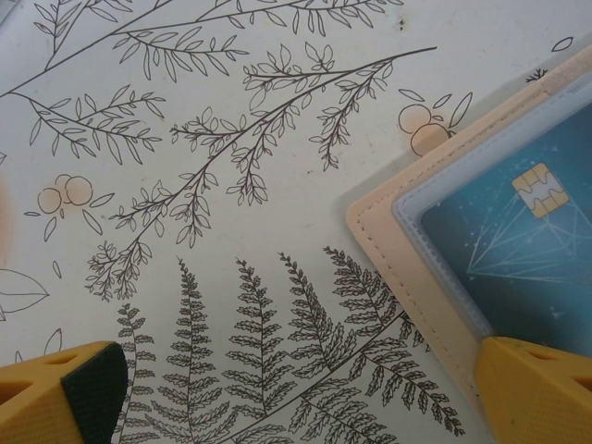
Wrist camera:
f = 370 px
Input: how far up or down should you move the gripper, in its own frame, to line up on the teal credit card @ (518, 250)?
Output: 2.7 cm up
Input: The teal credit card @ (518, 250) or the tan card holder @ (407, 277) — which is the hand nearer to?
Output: tan card holder
